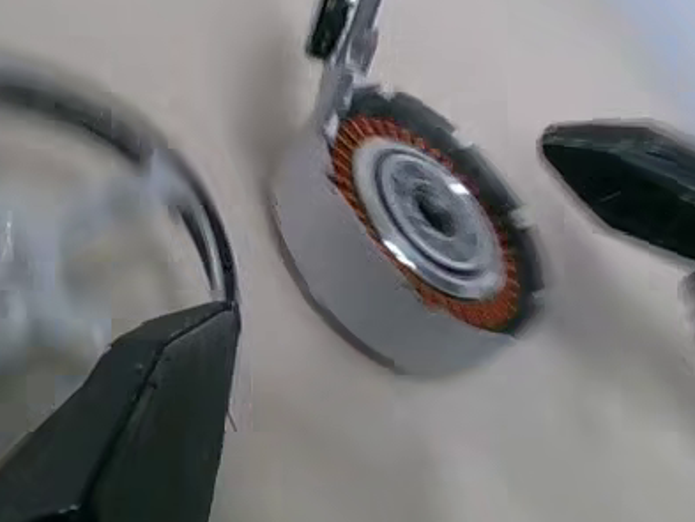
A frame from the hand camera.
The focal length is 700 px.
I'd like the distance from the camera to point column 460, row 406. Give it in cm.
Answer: 19.5cm
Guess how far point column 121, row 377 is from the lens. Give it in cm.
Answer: 7.4cm
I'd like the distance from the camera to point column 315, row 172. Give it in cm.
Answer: 17.2cm
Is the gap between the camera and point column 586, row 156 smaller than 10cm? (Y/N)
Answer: N
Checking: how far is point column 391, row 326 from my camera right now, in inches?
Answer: 6.9in
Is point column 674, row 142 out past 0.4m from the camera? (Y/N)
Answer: N
